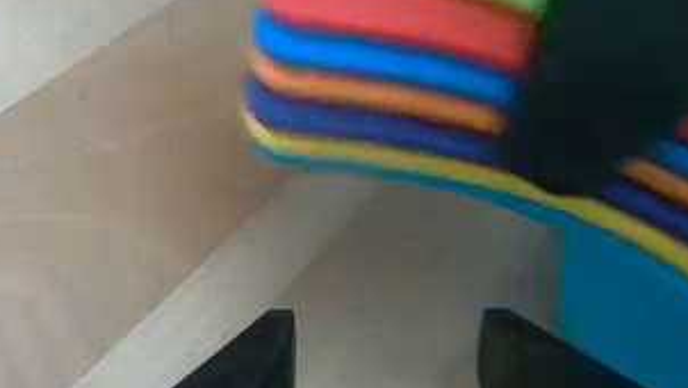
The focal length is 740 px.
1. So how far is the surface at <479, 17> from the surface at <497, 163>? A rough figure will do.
2 cm
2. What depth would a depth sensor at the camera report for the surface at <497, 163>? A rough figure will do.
10 cm
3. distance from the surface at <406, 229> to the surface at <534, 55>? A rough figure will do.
7 cm
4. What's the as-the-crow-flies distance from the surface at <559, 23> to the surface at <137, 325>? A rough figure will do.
8 cm
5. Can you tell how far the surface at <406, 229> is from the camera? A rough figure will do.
15 cm
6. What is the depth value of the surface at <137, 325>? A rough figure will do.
12 cm
